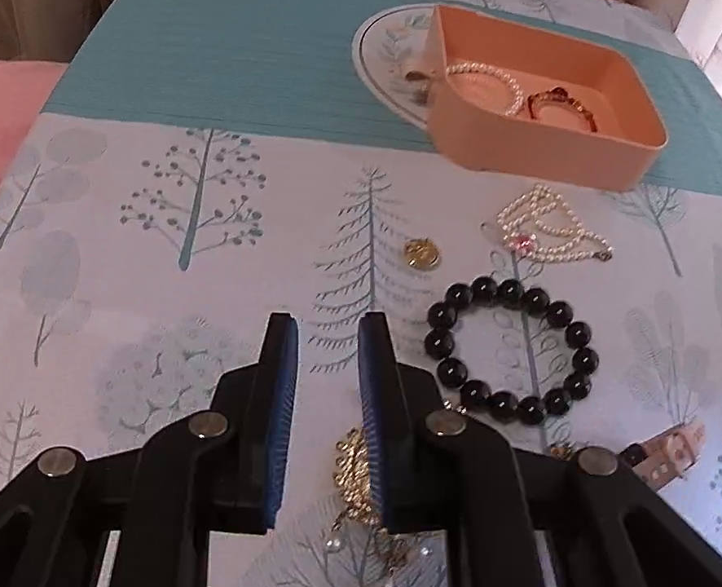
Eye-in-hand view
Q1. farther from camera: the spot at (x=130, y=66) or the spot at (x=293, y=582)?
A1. the spot at (x=130, y=66)

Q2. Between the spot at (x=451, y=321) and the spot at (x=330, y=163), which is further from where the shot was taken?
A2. the spot at (x=330, y=163)

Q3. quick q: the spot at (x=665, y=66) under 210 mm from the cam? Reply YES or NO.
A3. NO

